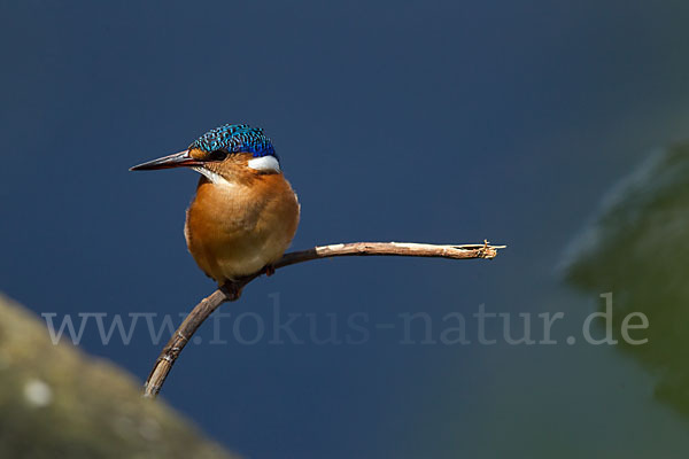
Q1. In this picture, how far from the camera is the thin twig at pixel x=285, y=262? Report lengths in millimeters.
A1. 517 mm.

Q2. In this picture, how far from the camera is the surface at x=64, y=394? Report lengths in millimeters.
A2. 308 mm.

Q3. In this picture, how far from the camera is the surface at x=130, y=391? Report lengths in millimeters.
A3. 317 mm.

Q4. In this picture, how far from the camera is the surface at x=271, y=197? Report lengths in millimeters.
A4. 504 mm.

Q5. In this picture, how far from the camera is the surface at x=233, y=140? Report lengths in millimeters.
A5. 495 mm.

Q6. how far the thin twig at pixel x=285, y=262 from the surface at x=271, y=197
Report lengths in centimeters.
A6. Estimated: 3.0 cm.

